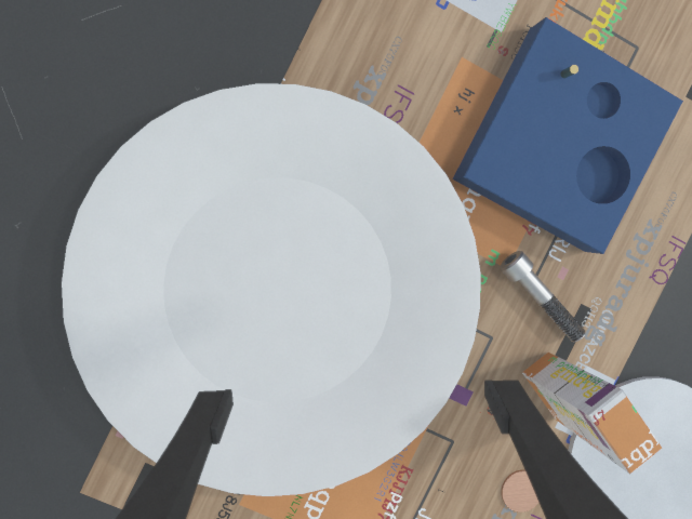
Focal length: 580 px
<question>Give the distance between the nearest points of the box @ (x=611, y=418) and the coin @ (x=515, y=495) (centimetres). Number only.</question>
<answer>3</answer>
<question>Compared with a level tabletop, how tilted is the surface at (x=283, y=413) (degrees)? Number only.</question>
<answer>21</answer>
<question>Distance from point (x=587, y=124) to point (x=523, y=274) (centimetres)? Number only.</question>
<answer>8</answer>
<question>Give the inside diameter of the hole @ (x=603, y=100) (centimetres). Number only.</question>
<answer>2</answer>
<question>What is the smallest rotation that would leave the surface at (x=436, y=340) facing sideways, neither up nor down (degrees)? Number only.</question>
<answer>72</answer>
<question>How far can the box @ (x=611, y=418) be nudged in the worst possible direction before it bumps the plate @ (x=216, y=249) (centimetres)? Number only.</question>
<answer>4</answer>
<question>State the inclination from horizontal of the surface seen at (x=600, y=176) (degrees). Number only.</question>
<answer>0</answer>
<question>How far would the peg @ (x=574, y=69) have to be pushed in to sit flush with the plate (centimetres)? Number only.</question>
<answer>1</answer>
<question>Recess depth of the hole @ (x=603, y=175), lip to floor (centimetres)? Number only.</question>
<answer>1</answer>
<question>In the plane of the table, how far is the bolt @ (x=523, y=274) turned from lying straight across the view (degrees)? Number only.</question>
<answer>47</answer>
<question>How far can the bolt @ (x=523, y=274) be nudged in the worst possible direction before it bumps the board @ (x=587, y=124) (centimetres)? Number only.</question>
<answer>2</answer>
